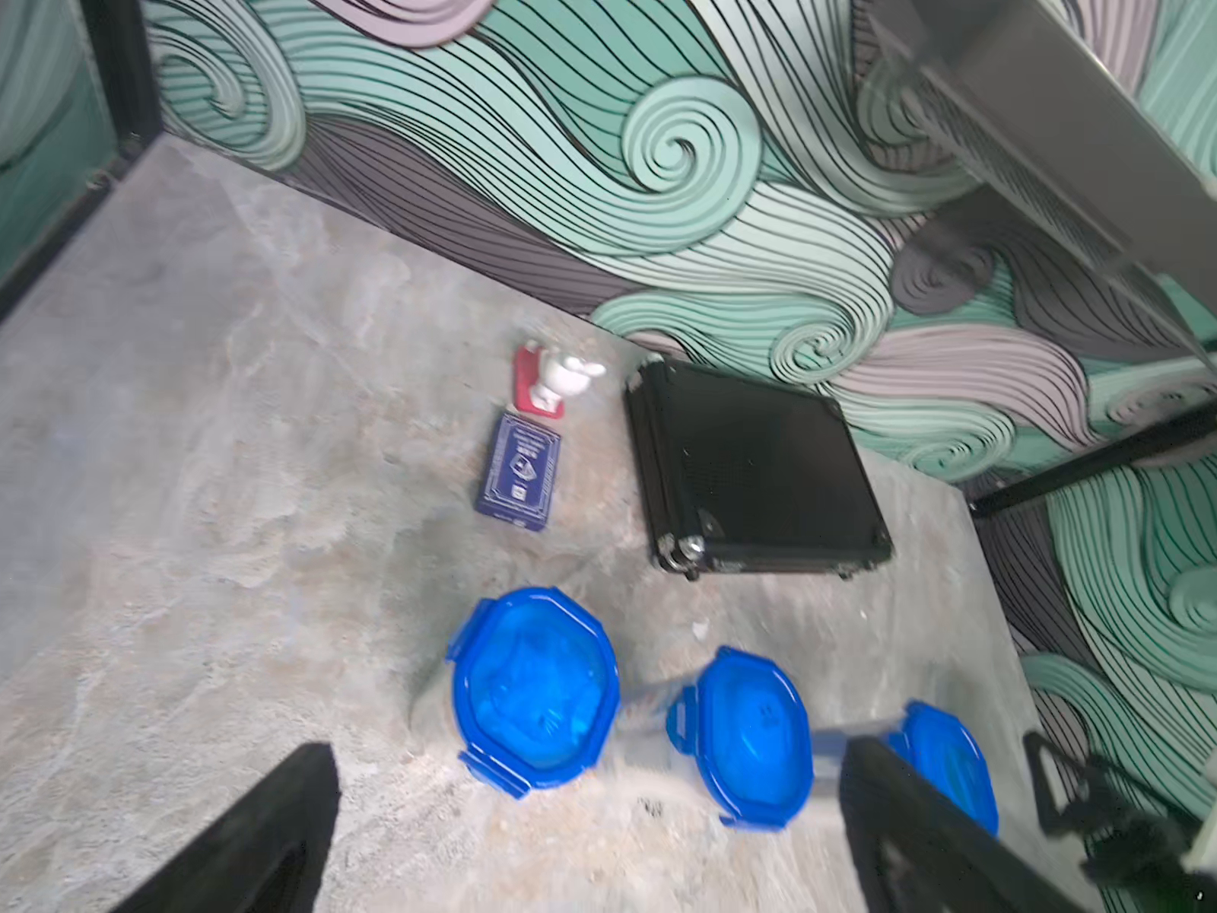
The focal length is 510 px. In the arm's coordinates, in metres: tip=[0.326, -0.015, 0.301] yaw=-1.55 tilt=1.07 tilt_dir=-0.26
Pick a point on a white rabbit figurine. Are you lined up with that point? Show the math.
White rabbit figurine: at (564, 375)
Spot straight below the gripper: (378, 782)
Gap right in the picture: about 0.091 m
Gap up in the picture: about 0.287 m
Picture right, in the arm's axes = (cos(yaw), sin(yaw)) = (cos(-1.55), sin(-1.55)) = (0.021, -1.000)
Picture up, in the arm's axes = (-sin(yaw), cos(yaw)) = (1.000, 0.021)
Move = gap right * picture right + gap up * picture up = 0.091 * (0.021, -1.000) + 0.287 * (1.000, 0.021) = (0.289, -0.085) m
Goal = tip + move = (0.326, -0.015) + (0.289, -0.085) = (0.615, -0.100) m
Distance to move = sqrt(0.289^2 + (-0.085)^2) = 0.301 m
Lined up (within 0.02 m)? 0.301 >= 0.02, so no
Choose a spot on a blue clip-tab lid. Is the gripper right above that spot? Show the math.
Blue clip-tab lid: at (751, 739)
Spot straight below the gripper: (378, 782)
Gap right in the picture: about 0.178 m
Gap up in the picture: about 0.017 m
Picture right, in the arm's axes = (cos(yaw), sin(yaw)) = (cos(-1.55), sin(-1.55)) = (0.021, -1.000)
Picture up, in the arm's axes = (-sin(yaw), cos(yaw)) = (1.000, 0.021)
Move = gap right * picture right + gap up * picture up = 0.178 * (0.021, -1.000) + 0.017 * (1.000, 0.021) = (0.021, -0.178) m
Goal = tip + move = (0.326, -0.015) + (0.021, -0.178) = (0.347, -0.193) m
Distance to move = sqrt(0.021^2 + (-0.178)^2) = 0.179 m
Lined up (within 0.02 m)? 0.179 >= 0.02, so no
